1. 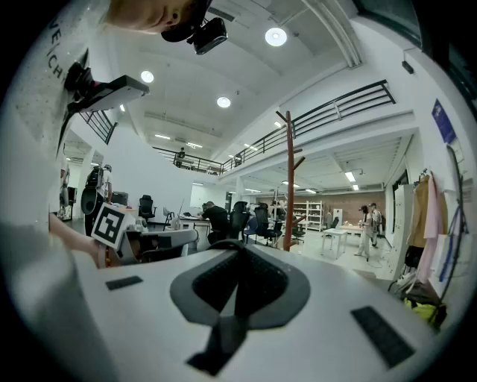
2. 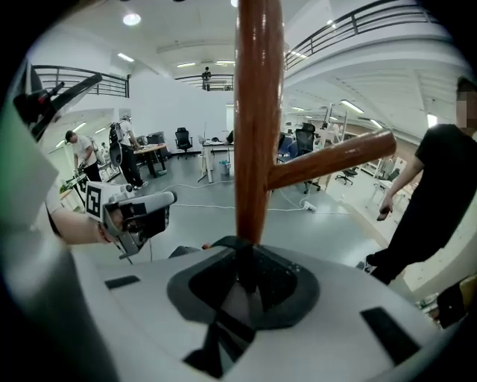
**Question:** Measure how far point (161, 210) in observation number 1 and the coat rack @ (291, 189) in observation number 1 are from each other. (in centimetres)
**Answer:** 475 cm

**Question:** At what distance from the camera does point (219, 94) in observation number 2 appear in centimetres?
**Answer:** 355 cm

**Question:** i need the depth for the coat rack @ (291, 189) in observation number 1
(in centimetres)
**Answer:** 55 cm

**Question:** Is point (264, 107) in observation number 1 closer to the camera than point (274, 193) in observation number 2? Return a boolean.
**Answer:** false

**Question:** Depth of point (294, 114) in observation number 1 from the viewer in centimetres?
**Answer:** 293 cm

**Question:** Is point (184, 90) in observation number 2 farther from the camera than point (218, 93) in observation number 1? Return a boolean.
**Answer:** false

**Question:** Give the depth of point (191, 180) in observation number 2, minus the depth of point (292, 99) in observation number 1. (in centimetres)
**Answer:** -64 cm

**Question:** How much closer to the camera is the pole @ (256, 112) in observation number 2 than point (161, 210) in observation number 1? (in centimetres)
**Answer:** 373 cm

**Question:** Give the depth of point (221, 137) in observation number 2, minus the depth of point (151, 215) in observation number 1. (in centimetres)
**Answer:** -109 cm

